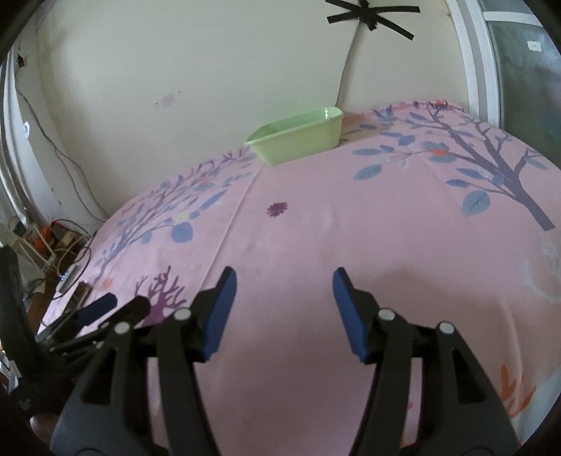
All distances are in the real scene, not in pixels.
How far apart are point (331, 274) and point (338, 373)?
0.07 m

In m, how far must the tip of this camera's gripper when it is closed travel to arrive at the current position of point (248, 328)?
0.05

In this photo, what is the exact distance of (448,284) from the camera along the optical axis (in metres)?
0.11

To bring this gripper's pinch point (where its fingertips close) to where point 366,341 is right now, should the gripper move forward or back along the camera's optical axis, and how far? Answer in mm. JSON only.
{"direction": "back", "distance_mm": 63}

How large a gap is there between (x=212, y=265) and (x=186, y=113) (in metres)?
0.44

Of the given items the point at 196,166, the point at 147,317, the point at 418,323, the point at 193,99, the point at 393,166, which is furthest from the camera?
the point at 196,166

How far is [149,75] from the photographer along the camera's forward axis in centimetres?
38.0

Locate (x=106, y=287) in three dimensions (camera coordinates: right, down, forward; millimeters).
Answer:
(-283, 105, 245)

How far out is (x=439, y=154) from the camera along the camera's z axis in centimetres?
21.8

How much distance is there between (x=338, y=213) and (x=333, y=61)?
0.38 metres

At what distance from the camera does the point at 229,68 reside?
0.39 meters

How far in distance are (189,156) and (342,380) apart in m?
0.59

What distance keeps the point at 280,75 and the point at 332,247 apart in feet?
1.34

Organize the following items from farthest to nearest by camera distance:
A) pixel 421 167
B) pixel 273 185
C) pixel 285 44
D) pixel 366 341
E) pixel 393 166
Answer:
pixel 285 44 → pixel 273 185 → pixel 393 166 → pixel 421 167 → pixel 366 341

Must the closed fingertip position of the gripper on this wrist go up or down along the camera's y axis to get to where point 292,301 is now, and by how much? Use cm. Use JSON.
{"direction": "down", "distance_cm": 1.9}

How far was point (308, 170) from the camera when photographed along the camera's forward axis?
0.978 ft

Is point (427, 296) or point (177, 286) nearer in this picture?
point (427, 296)

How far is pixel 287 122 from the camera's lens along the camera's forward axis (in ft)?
1.50

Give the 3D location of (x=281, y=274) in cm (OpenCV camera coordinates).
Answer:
(-0.2, 4.1, 16.8)

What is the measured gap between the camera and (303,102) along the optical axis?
43.0 centimetres

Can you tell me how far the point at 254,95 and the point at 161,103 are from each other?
25.3 centimetres

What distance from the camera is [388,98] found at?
39.5 centimetres

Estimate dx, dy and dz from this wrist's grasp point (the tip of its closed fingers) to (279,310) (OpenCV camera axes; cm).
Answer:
(-0.4, 2.6, 1.3)

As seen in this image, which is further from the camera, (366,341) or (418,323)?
(418,323)

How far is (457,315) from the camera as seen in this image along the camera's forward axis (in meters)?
0.09

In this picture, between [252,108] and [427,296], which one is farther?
[252,108]

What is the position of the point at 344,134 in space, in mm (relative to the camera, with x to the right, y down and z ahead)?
(118, -170, 387)
